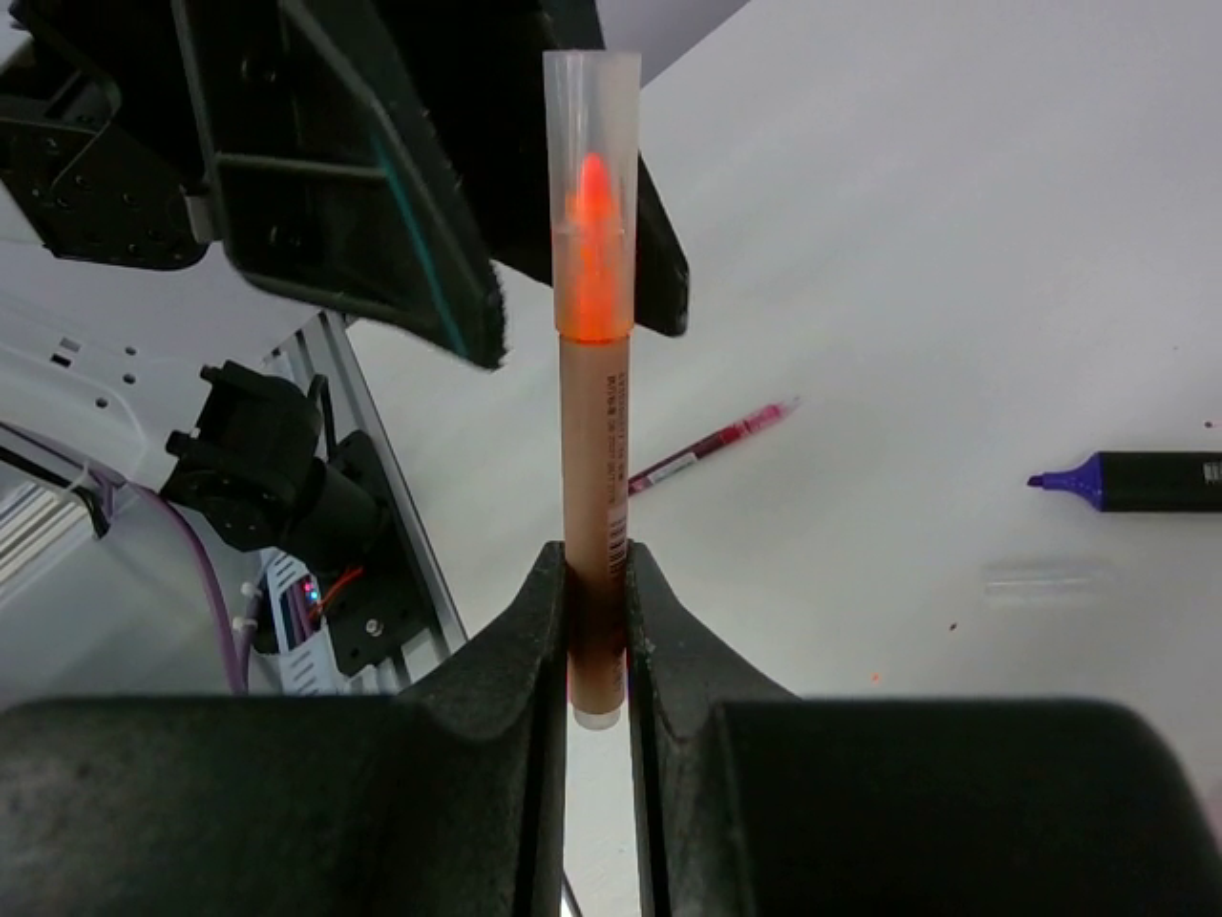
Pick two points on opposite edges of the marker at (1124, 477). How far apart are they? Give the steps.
Physical size ≈ 2.4 cm
Endpoints: (1124, 453), (1124, 511)
Apparent size = 511 - 453 = 58 px
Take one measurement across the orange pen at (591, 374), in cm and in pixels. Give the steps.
Physical size ≈ 10.8 cm
Endpoints: (591, 52), (591, 726)
Apparent size = 726 - 52 = 674 px
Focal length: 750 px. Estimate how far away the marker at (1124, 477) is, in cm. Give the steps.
Depth = focal length * physical size / apparent size = 750 * 2.4 / 58 = 31.0 cm
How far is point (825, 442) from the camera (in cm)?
39.5
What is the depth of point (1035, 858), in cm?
3.0
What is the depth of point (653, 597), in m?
0.114
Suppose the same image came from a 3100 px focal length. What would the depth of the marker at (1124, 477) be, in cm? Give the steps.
Depth = focal length * physical size / apparent size = 3100 * 2.4 / 58 = 128.3 cm
